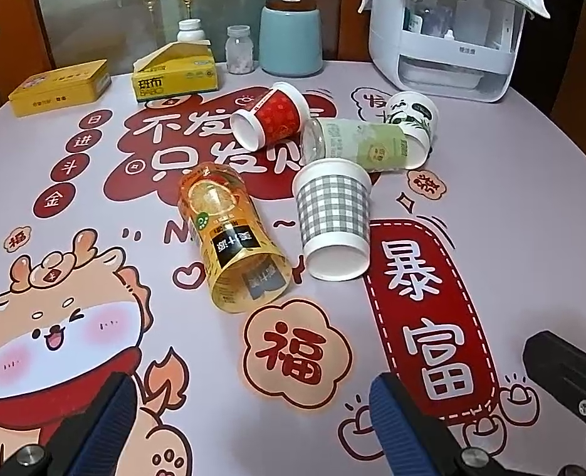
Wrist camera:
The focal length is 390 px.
* **depth reading for pixel x=98, y=370:** 252mm
* **lens-to-pixel x=514, y=331 distance:** 298mm
* **pixel x=402, y=299 z-depth:** 317mm
* **pixel x=459, y=266 z-depth:** 348mm
* **pixel x=350, y=253 depth value:** 295mm
* **est. distance pixel x=402, y=299 to pixel x=98, y=370:** 253mm
